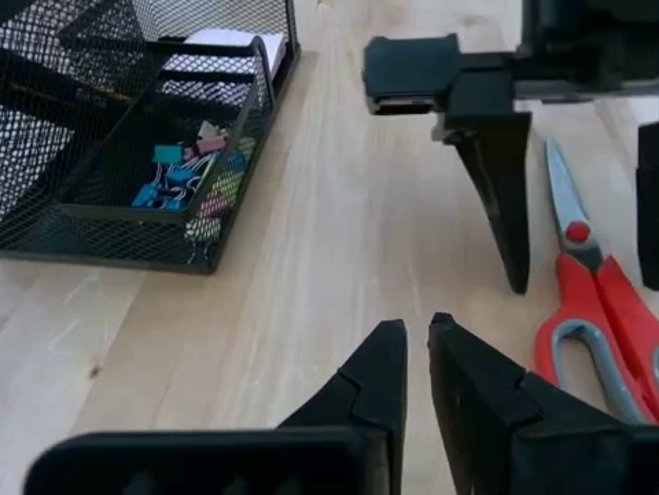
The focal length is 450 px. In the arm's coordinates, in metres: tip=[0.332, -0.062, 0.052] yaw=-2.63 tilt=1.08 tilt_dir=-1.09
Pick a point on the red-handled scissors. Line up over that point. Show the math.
Red-handled scissors: pixel (604, 316)
Spot straight below the gripper: (389, 428)
Offset right in the picture ≈ 0.086 m
Offset up in the picture ≈ 0.041 m
Picture right, in the arm's axes = (cos(yaw), sin(yaw)) = (cos(-2.63), sin(-2.63)) = (-0.872, -0.490)
Picture up, in the arm's axes = (-sin(yaw), cos(yaw)) = (0.490, -0.872)
Move = offset right · picture right + offset up · picture up = 0.086 · (-0.872, -0.490) + 0.041 · (0.490, -0.872) = (-0.055, -0.078) m
New position = tip + move = (0.332, -0.062) + (-0.055, -0.078) = (0.277, -0.140) m
Length of the move = √((-0.055)² + (-0.078)²) = 0.095 m
Lined up already (within 0.02 m)? 0.095 ≥ 0.02, so no
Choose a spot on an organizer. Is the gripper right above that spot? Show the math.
Organizer: pixel (131, 77)
Spot straight below the gripper: (389, 428)
Offset right in the picture ≈ -0.140 m
Offset up in the picture ≈ 0.171 m
Picture right, in the arm's axes = (cos(yaw), sin(yaw)) = (cos(-2.63), sin(-2.63)) = (-0.872, -0.490)
Picture up, in the arm's axes = (-sin(yaw), cos(yaw)) = (0.490, -0.872)
Move = offset right · picture right + offset up · picture up = -0.140 · (-0.872, -0.490) + 0.171 · (0.490, -0.872) = (0.206, -0.081) m
New position = tip + move = (0.332, -0.062) + (0.206, -0.081) = (0.538, -0.143) m
Length of the move = √(0.206² + (-0.081)²) = 0.221 m
Lined up (within 0.02 m)? 0.221 ≥ 0.02, so no
